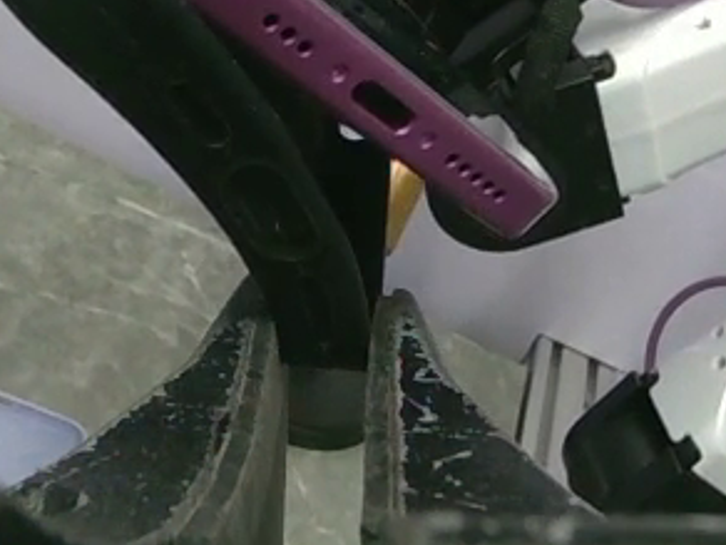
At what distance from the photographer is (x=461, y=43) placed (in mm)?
340

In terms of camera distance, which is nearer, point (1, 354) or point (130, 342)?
point (1, 354)

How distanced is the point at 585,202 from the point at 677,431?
15.1cm

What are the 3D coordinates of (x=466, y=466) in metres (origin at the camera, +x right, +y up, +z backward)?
(0.008, -0.015, -0.086)

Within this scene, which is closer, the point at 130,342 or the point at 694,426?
the point at 694,426

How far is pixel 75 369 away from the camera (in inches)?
23.35

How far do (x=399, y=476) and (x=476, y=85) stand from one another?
0.891ft

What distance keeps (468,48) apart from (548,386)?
464 millimetres

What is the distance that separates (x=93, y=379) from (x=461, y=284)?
31.7 centimetres

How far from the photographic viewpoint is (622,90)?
34.7 centimetres

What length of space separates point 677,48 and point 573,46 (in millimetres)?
35

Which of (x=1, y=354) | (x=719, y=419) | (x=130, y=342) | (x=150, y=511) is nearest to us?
(x=150, y=511)

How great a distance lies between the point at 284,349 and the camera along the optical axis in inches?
4.62

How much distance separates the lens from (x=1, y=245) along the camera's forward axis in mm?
656

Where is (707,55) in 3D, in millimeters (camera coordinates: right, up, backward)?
(114, 72, -348)

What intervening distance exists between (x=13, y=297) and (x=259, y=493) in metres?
0.574

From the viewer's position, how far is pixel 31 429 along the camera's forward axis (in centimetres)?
53.8

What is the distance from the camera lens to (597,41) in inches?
13.98

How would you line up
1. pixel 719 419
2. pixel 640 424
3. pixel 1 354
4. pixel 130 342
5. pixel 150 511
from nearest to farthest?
pixel 150 511 → pixel 719 419 → pixel 640 424 → pixel 1 354 → pixel 130 342

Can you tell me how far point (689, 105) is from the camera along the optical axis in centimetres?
35.4

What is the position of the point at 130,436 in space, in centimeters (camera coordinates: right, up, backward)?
(-2.0, -1.4, -9.4)

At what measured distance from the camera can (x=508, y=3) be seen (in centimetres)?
33.7
